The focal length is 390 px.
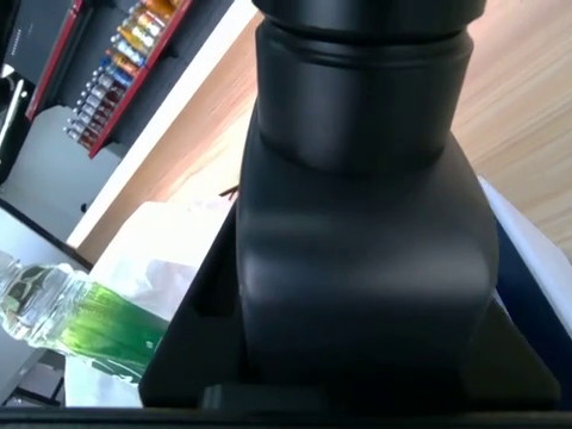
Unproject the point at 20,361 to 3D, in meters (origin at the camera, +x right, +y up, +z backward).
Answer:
(-0.448, -0.249, -0.669)

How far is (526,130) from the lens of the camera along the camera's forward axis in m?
0.246

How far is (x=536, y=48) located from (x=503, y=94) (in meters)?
0.045

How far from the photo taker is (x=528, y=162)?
23.0 centimetres

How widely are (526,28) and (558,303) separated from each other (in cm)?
30.0

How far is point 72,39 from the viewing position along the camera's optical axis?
2131 mm

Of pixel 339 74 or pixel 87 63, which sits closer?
pixel 339 74

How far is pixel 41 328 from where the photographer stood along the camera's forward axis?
0.311m

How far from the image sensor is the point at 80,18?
2055 millimetres

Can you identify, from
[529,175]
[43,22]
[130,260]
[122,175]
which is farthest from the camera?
[43,22]

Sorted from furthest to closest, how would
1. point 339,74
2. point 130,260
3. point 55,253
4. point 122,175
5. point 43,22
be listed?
point 43,22, point 55,253, point 122,175, point 130,260, point 339,74

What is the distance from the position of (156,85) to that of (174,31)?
36.3cm

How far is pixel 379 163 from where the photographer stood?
2.41 inches

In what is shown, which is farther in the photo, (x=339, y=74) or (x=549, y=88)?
(x=549, y=88)

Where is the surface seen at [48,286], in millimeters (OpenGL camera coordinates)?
(-192, -58, -319)

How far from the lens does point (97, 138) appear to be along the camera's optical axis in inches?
96.97

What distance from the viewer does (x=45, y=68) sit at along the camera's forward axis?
2418mm

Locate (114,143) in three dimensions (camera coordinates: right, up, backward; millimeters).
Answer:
(-1165, 485, -2693)

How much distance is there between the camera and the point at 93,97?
2296 millimetres

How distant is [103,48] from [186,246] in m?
2.279

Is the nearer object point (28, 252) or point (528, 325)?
point (528, 325)

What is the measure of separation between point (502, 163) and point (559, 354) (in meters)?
0.176

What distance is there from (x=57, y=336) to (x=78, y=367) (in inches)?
3.46
